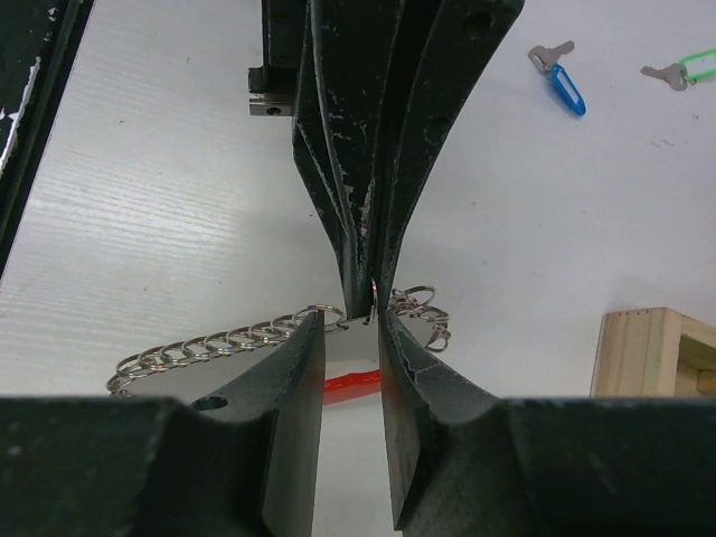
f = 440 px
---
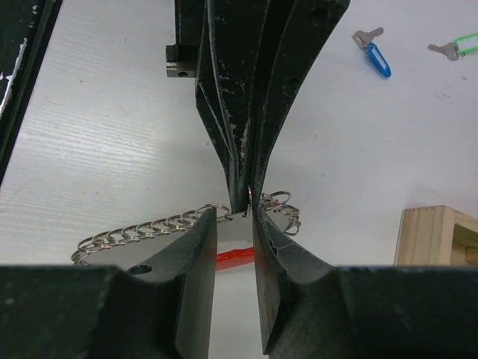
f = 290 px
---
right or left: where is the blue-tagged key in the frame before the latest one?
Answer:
Right
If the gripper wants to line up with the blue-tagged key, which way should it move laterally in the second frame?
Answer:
Right
